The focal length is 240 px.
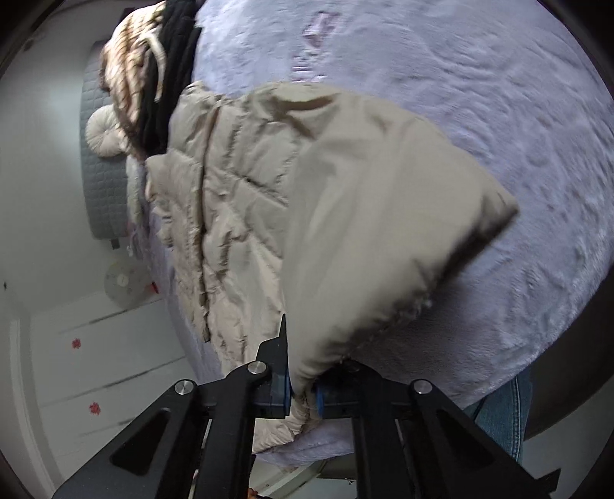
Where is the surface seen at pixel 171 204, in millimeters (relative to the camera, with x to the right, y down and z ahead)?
(-233, -101, 362)

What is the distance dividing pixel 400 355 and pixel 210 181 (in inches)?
9.81

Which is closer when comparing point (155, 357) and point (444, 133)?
point (444, 133)

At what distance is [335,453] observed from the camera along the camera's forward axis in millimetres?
235

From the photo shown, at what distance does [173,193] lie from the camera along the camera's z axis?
1.062ft

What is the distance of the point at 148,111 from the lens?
38.6cm

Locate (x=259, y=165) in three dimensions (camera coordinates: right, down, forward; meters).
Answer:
(-0.032, -0.071, 0.161)

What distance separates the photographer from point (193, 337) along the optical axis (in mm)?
802

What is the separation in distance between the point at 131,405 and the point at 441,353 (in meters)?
2.22

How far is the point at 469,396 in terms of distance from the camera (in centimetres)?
9.1

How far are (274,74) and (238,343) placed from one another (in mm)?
305

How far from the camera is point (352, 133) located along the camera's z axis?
0.261 ft

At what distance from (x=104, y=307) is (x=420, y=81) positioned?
2.63m

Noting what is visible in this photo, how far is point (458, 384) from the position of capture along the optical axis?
3.72 inches

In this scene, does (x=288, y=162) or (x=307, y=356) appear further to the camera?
(x=288, y=162)

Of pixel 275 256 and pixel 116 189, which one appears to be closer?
pixel 275 256

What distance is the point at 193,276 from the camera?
1.234 feet
